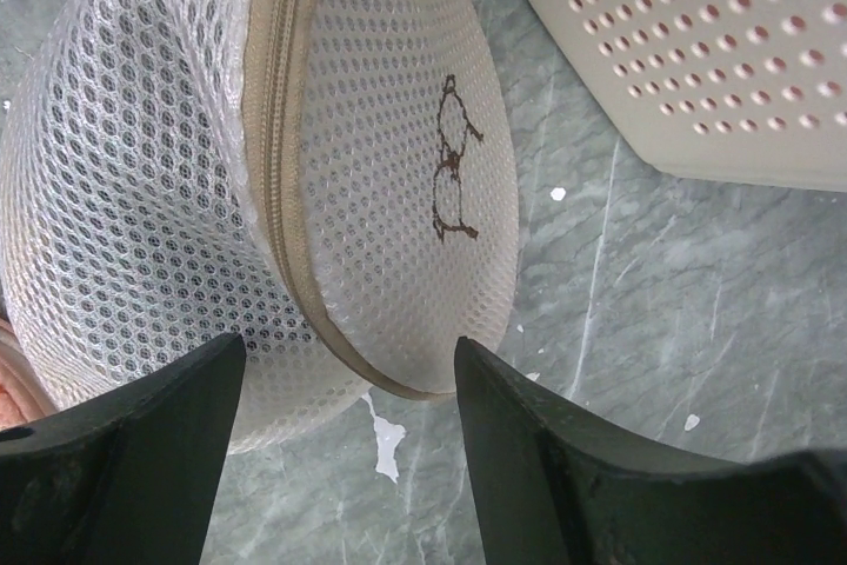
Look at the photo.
If the robot picked up the laundry bag at pixel (258, 173), which horizontal direction would it need to carry it to reach the small black logo at pixel (455, 126)?
A: left
B: right
B: right
In comparison to the small black logo at pixel (455, 126), how is the laundry bag at pixel (258, 173) placed relative to the camera: closer or farther?
A: closer
B: farther
A: closer
